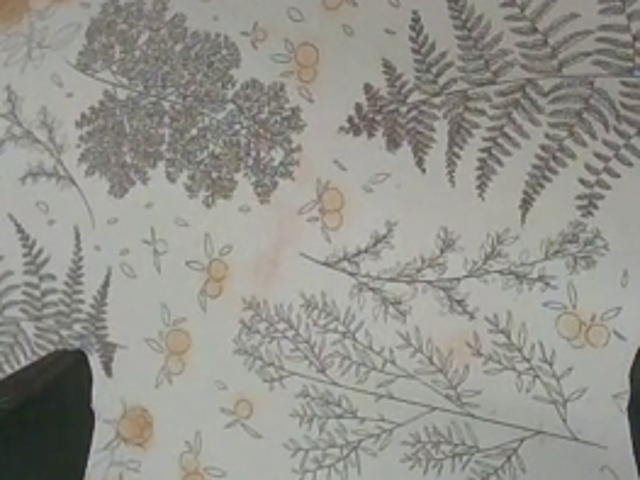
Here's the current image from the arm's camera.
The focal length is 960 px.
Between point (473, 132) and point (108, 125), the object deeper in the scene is point (108, 125).
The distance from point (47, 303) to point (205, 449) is 109 millimetres.
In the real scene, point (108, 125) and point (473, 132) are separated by 175 millimetres, point to point.
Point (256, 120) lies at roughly 396 millimetres from the camera.
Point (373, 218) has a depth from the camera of 368 millimetres.
